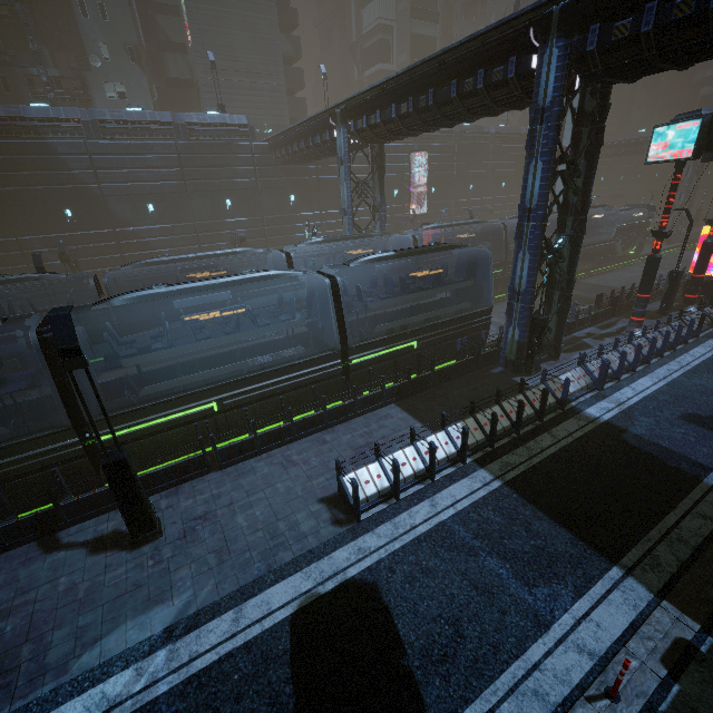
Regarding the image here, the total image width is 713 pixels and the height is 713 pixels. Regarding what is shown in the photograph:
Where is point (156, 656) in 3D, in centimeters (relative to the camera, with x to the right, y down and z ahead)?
(-361, 542, 643)

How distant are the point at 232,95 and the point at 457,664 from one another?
4855 centimetres

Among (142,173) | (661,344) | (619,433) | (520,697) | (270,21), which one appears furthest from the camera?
(270,21)

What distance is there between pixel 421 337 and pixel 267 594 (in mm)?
10850

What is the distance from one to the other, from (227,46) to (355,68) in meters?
29.5

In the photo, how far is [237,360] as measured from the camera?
1350 cm

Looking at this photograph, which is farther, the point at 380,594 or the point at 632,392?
the point at 632,392

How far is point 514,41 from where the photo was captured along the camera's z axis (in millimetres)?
11547

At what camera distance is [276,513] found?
9219 millimetres

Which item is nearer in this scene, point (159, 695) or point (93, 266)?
point (159, 695)

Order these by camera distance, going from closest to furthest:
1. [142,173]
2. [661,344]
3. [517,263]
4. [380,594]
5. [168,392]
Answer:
1. [380,594]
2. [168,392]
3. [517,263]
4. [661,344]
5. [142,173]

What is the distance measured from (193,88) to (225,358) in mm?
40736

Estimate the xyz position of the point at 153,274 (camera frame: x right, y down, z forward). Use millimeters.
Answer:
(-17395, -7005, 30500)

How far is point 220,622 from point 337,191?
36699 mm

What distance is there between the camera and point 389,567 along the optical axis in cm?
770

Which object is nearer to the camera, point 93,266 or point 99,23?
point 93,266

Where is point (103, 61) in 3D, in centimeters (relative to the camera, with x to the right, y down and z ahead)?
(-2377, -2764, 3344)

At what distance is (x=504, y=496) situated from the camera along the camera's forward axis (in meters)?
9.28

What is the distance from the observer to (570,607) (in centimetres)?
677

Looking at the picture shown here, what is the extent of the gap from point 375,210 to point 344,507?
69.8 feet

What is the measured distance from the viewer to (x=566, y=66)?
10.7m

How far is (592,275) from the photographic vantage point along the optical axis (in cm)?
3428

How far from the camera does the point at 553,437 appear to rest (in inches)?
445
